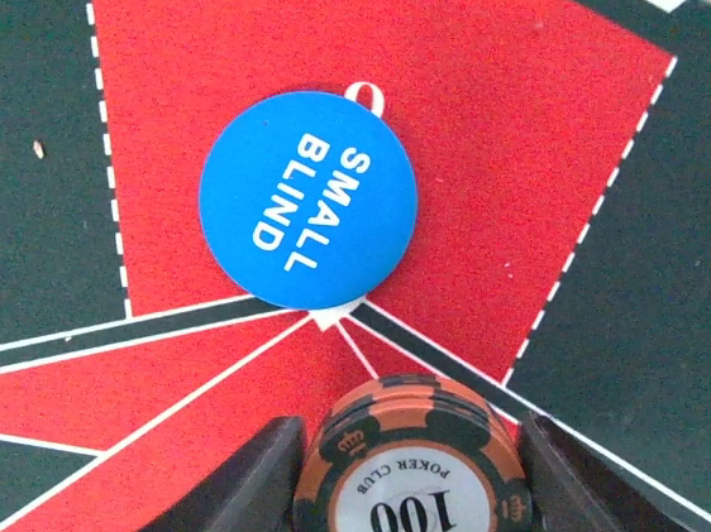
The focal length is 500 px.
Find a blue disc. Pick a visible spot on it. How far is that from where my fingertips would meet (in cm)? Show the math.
Where the fingertips would meet: pixel (410, 444), depth ≈ 9.5 cm
Blue disc: pixel (308, 187), depth ≈ 11.0 cm
Forward = object depth − fingertip depth = 11.0 − 9.5 = 1.5 cm
Right of the fingertips ≈ -2.3 cm
Down from the fingertips ≈ -5.2 cm
Distance = √(forward² + right² + down²) = √(1.5² + (-2.3)² + (-5.2)²) = 5.9 cm
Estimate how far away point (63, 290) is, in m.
0.111
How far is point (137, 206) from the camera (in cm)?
11.1
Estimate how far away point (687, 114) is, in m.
0.117
